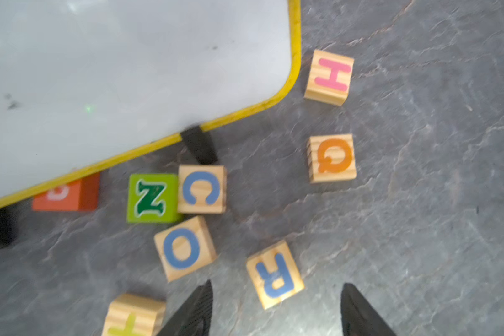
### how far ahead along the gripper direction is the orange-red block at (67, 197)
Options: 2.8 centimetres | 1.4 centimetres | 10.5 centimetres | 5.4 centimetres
5.4 centimetres

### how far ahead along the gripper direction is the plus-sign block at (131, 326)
1.5 centimetres

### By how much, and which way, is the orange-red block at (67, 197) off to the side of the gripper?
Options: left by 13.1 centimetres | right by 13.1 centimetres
left by 13.1 centimetres

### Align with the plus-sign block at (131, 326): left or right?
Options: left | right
left

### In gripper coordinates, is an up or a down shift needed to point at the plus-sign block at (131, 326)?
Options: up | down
down

